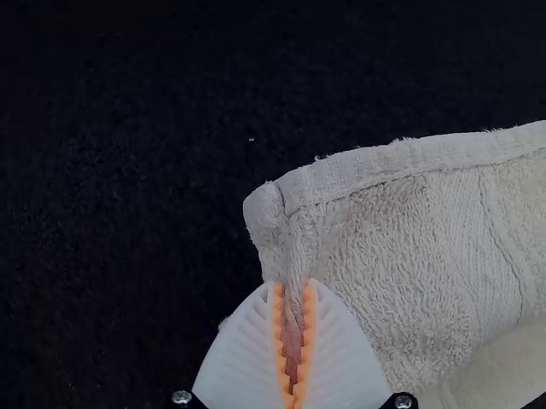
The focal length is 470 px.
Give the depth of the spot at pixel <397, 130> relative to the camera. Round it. About 24 cm from the camera.
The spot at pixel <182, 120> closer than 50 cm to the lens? yes
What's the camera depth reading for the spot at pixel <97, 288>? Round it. Approximately 19 cm.
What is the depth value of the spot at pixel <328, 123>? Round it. 23 cm from the camera.
